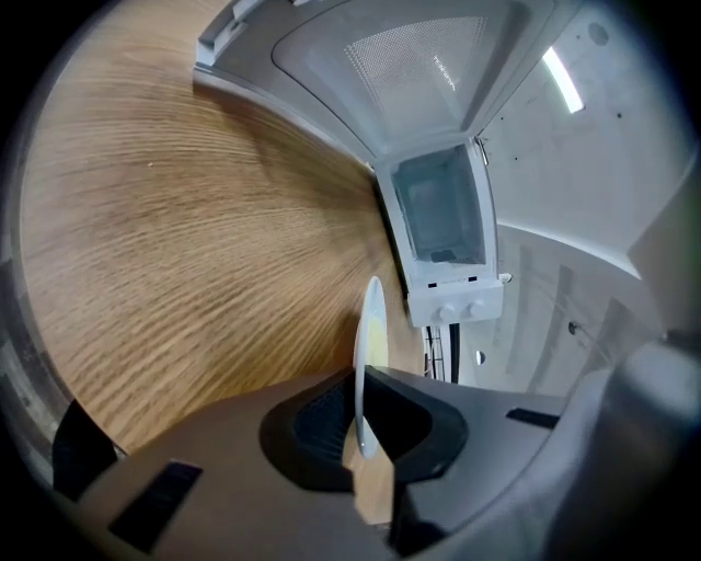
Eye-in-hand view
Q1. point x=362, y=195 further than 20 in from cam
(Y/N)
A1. N.

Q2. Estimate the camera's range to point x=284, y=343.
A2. Around 0.089 m.

